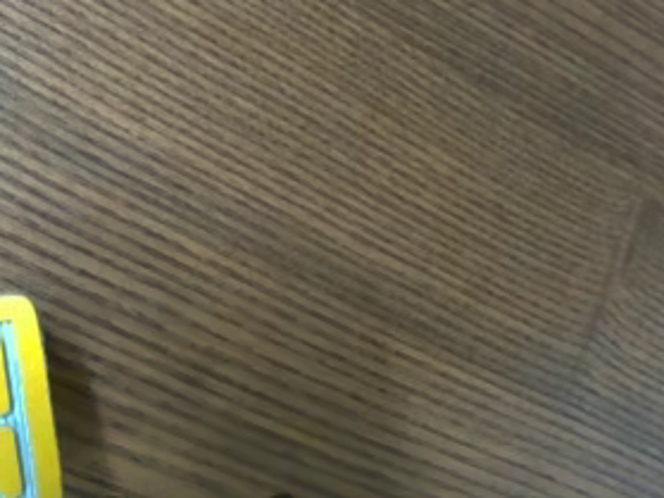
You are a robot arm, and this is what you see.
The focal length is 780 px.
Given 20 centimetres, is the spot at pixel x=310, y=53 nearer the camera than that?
Yes
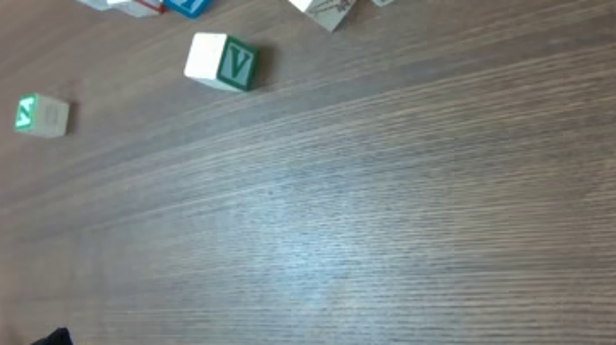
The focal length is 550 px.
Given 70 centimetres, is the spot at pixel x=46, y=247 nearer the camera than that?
Yes
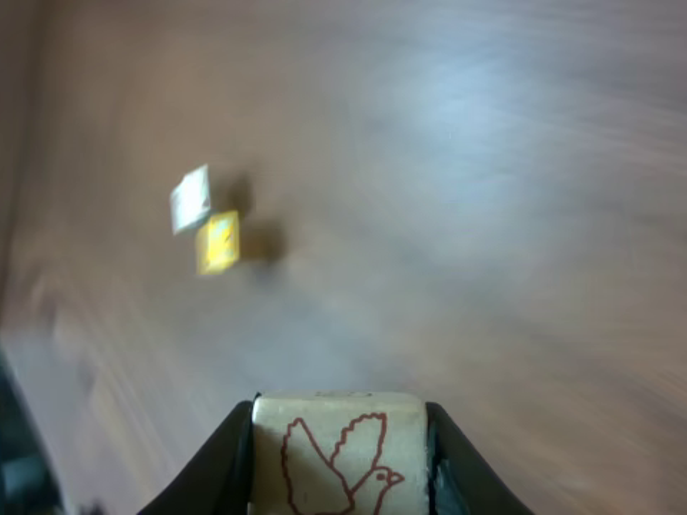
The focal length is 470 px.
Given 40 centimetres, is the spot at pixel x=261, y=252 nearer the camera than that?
Yes
